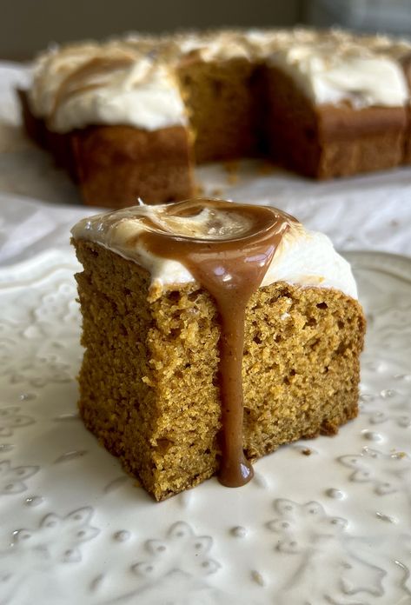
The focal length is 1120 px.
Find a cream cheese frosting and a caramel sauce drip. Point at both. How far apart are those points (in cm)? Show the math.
Cream cheese frosting: pixel (217, 226), depth ~ 29.6 cm
Caramel sauce drip: pixel (228, 294), depth ~ 28.0 cm
Offset across the image ~ 1.8 cm
Depth offset = 29.6 - 28.0 = 1.6 cm
Total distance = sqrt(offset across the image**2 + depth offset**2) = sqrt(1.8**2 + 1.6**2) = 2.4 cm
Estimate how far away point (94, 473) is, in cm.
30.1
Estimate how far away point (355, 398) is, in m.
0.322
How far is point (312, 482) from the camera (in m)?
0.296
